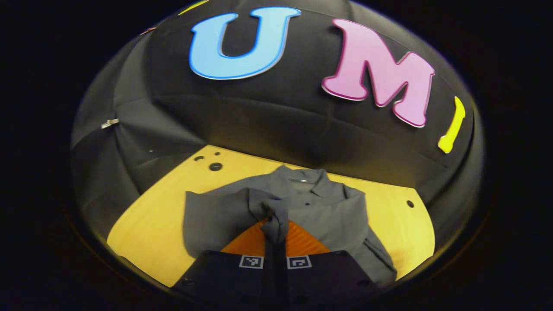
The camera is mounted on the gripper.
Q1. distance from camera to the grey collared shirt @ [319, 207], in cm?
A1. approx. 35.3 cm

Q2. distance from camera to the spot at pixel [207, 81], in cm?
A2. approx. 32.7 cm

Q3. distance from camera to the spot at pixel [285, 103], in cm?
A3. approx. 34.2 cm

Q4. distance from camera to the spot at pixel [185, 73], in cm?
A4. approx. 30.6 cm

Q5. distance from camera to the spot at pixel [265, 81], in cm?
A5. approx. 30.6 cm

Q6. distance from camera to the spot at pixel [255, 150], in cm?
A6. approx. 52.3 cm

